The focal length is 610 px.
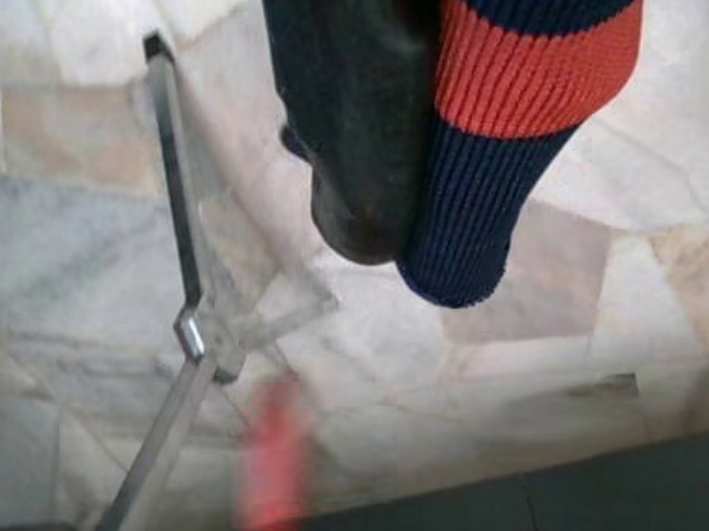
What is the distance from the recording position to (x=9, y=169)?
0.828 m

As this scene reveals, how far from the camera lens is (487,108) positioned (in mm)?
61

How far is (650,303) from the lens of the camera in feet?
2.976

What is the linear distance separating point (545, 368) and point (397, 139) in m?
0.992

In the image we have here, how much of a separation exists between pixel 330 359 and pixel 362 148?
0.939 metres

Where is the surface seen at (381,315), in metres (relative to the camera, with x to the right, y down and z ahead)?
(0.041, 0.079, 0.938)

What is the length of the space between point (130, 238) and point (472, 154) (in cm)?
87.6

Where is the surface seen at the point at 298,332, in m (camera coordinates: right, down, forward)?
(-0.086, 0.106, 0.961)

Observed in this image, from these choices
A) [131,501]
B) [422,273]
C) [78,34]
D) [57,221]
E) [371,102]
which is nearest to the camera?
[371,102]

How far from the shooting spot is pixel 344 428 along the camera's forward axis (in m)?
1.081

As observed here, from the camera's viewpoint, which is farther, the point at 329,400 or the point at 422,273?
the point at 329,400

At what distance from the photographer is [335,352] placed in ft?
3.225

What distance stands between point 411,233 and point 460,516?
79.4cm

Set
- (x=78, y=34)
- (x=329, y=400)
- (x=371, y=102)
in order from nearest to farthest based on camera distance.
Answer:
(x=371, y=102), (x=78, y=34), (x=329, y=400)

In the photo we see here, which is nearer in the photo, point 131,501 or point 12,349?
point 131,501

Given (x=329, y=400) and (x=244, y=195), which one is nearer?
(x=244, y=195)

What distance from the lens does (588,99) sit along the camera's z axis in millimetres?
61

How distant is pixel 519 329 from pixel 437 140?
0.921 m

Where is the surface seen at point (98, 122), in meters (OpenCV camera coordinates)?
(-0.317, -0.177, 0.788)

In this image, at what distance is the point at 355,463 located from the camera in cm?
113.6

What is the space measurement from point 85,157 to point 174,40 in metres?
0.203

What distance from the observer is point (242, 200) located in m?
0.837

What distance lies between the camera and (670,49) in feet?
2.290
